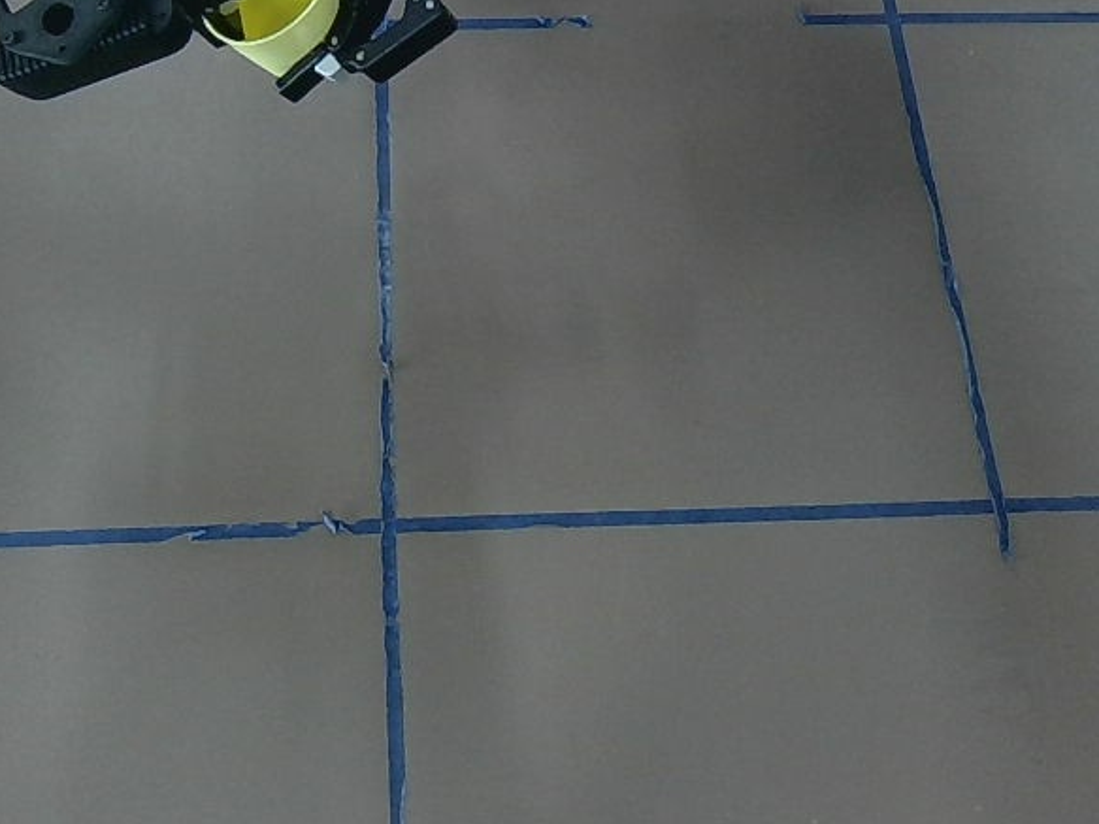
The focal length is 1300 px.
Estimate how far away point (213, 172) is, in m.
0.935
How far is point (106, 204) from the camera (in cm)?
92.2
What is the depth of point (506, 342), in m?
0.892
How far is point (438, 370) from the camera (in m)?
0.882
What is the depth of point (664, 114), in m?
0.974
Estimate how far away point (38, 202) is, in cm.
91.8
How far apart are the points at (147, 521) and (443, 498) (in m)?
0.189
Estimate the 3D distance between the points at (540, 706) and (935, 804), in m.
0.243
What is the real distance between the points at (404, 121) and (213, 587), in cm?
36.9
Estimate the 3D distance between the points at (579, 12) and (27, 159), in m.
0.428
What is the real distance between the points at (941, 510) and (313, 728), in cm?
42.8
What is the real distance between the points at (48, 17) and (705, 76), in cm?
57.3
